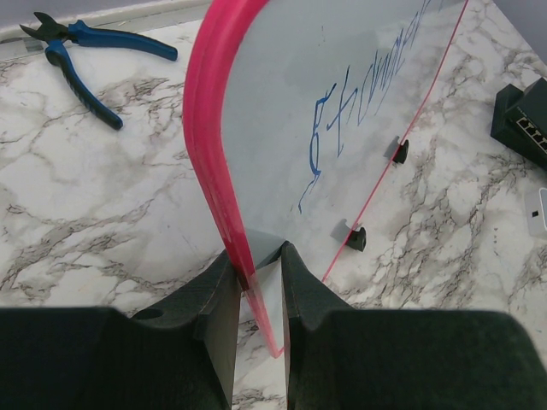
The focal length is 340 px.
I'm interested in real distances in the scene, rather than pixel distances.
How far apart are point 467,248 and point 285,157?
40.8cm

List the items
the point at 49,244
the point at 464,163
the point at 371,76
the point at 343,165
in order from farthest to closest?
the point at 464,163
the point at 49,244
the point at 343,165
the point at 371,76

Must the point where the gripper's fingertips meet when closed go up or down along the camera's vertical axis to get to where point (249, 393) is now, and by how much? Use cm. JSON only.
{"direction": "down", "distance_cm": 14.6}

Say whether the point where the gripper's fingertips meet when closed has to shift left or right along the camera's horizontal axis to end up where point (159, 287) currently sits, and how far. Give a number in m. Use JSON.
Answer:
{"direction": "left", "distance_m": 0.100}

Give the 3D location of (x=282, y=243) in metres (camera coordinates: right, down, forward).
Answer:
(0.003, 0.015, 0.145)

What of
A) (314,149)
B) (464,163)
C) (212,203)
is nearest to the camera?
(212,203)

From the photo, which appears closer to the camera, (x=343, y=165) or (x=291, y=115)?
(x=291, y=115)

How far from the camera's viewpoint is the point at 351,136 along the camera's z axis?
0.168m

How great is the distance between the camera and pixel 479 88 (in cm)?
54.4

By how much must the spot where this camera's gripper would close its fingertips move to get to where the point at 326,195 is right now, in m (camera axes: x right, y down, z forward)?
(0.033, -0.026, 0.028)

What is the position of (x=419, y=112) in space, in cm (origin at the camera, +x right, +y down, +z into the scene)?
(20.6, -14.0, 48.0)

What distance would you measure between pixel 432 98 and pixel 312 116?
1.554 ft

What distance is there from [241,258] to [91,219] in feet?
0.830

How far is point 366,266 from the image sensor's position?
1.225 ft

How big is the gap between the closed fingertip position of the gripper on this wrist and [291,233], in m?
0.016

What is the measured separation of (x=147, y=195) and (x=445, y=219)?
0.361 metres

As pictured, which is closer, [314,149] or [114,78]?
[314,149]

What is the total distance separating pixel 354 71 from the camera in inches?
4.95

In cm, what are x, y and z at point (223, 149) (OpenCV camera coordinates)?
(-1.1, -1.3, 7.1)

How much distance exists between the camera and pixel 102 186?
0.320 m

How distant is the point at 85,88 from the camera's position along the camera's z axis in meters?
0.333

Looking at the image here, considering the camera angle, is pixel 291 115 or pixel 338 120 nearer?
pixel 291 115

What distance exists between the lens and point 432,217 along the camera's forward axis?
16.70 inches

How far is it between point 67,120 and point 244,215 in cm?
32.4

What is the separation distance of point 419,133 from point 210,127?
1.536 ft

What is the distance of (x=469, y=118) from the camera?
0.511m

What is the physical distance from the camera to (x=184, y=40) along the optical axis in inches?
16.09
